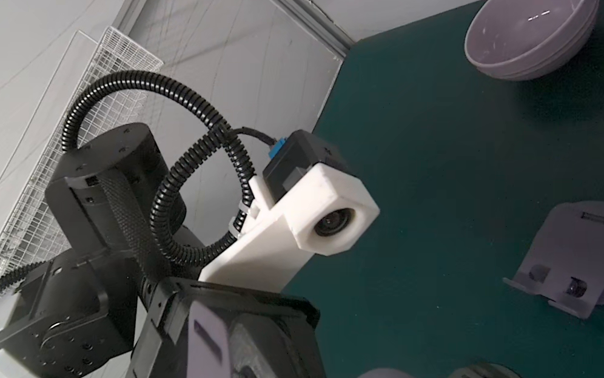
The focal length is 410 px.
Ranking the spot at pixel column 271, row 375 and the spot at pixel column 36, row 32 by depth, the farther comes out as the spot at pixel column 36, row 32.
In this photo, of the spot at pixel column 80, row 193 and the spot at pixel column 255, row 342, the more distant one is the spot at pixel column 80, row 193.
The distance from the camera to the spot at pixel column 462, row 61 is 618 millimetres.
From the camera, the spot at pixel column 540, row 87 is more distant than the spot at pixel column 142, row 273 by 281 millimetres.
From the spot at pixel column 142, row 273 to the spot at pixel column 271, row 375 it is 108 millimetres.
